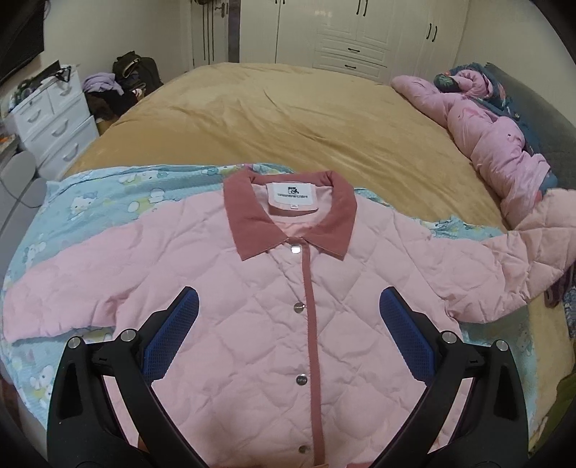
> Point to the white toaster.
white toaster not found
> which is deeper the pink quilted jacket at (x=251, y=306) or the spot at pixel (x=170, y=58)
the spot at pixel (x=170, y=58)
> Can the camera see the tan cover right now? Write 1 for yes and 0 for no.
1
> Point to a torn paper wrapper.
can't see any torn paper wrapper
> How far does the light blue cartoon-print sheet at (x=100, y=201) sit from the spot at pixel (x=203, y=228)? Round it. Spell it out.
thirty centimetres
